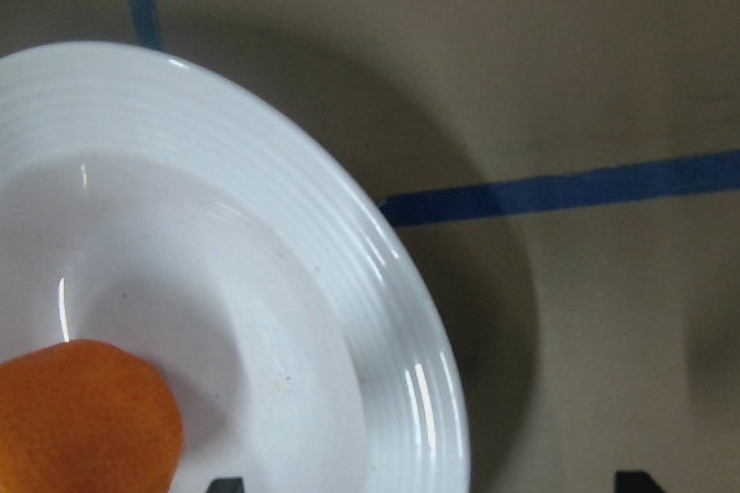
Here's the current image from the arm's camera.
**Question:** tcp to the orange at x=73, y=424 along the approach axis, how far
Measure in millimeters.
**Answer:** roughly 22 mm

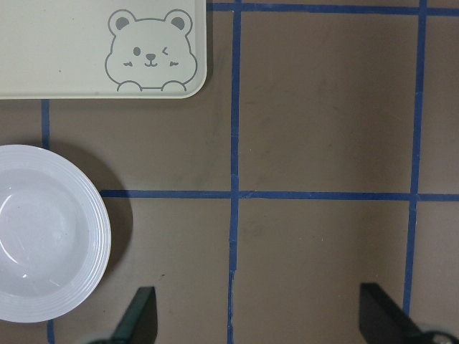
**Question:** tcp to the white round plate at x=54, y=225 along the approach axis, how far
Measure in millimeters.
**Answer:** roughly 264 mm

